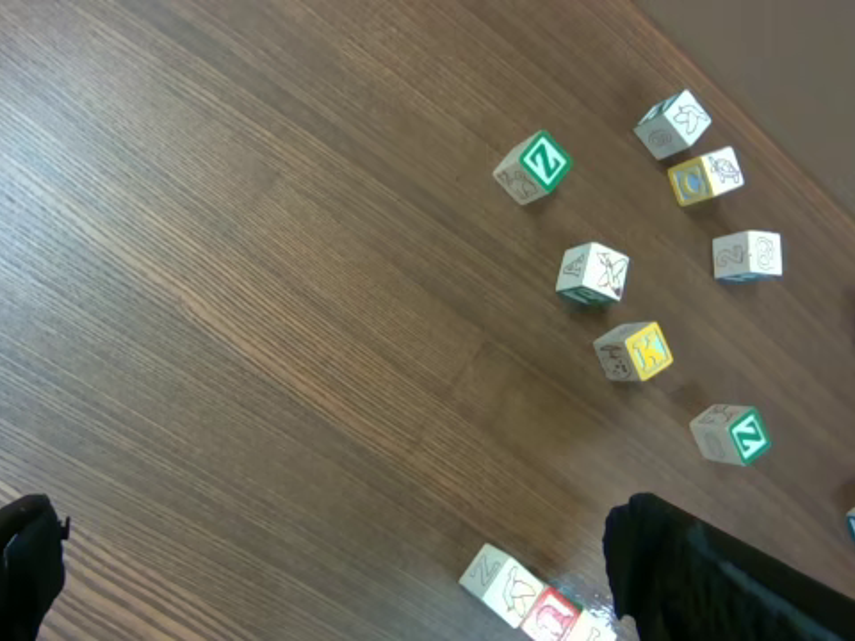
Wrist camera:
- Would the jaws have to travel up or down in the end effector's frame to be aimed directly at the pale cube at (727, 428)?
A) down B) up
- A
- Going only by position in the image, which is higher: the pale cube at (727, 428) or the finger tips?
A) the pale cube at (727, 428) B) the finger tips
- A
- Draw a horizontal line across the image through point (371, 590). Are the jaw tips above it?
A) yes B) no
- A
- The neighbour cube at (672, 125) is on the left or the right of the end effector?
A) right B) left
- A
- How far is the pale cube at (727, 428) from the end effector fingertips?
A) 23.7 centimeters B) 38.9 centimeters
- B
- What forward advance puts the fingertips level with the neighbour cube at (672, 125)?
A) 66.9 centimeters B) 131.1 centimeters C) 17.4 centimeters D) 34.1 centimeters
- D
